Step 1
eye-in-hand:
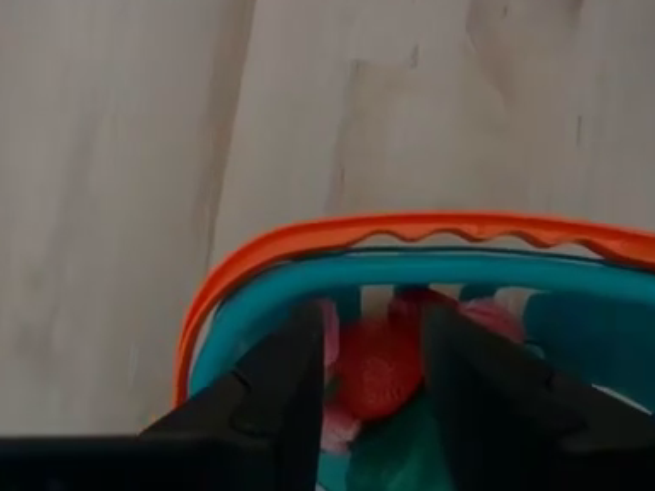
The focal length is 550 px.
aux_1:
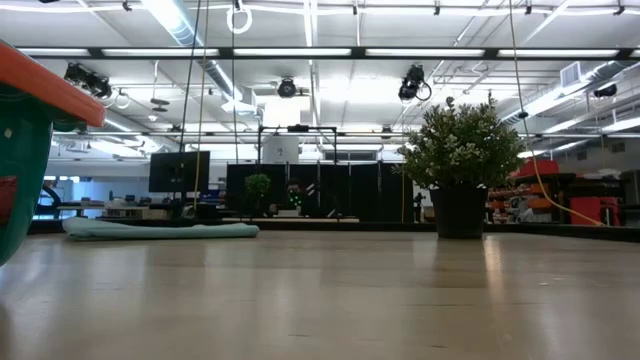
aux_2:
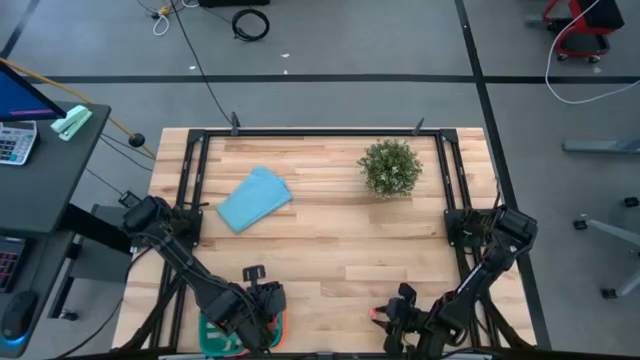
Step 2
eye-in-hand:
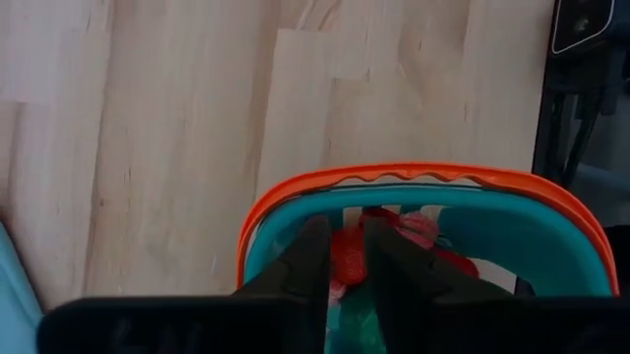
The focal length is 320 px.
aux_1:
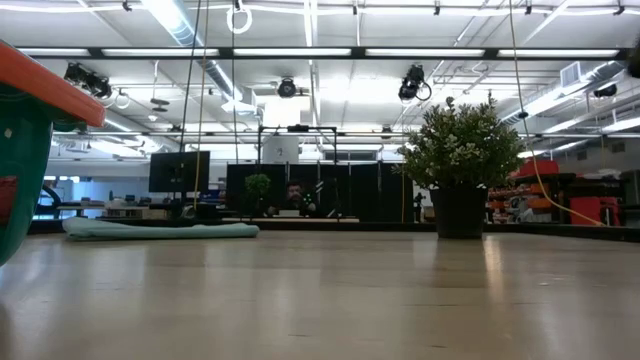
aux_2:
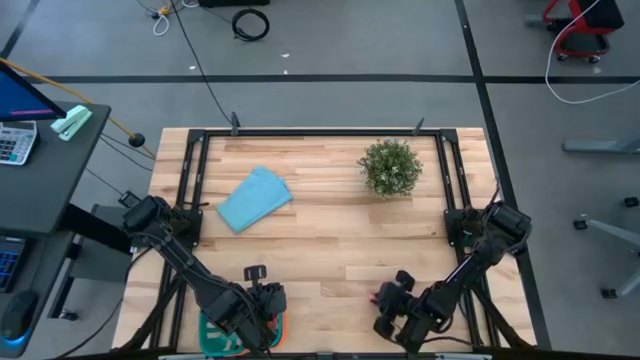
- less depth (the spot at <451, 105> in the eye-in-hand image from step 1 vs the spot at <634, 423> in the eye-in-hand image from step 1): spot at <634, 423> in the eye-in-hand image from step 1
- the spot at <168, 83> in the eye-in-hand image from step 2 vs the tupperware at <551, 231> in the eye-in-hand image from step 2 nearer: tupperware at <551, 231> in the eye-in-hand image from step 2
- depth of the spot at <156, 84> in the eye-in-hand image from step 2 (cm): 25
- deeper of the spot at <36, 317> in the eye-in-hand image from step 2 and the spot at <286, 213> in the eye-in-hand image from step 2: spot at <36, 317> in the eye-in-hand image from step 2
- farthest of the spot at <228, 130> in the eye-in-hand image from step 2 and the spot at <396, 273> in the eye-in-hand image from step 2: spot at <228, 130> in the eye-in-hand image from step 2
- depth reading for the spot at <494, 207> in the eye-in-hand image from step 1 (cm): 23
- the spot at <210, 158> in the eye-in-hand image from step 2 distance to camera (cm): 25
